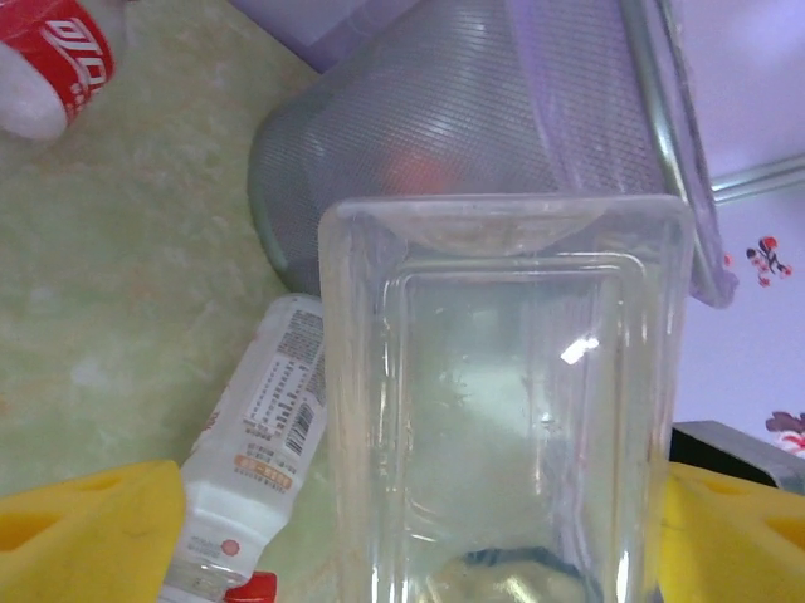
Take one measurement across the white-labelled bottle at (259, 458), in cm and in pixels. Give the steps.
Real size ≈ 6.5 cm
Endpoints: (200, 435), (305, 477)
Apparent size = √((305 - 200)² + (477 - 435)²) = 113 px
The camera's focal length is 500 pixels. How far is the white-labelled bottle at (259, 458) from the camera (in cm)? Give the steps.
Depth = focal length · real size / apparent size = 500 · 6.5 / 113 = 28.8 cm
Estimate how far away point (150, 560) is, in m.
0.08
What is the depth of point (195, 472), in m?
0.26
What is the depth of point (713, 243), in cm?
23.4
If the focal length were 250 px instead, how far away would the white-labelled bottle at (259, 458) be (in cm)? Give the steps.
Depth = focal length · real size / apparent size = 250 · 6.5 / 113 = 14.4 cm
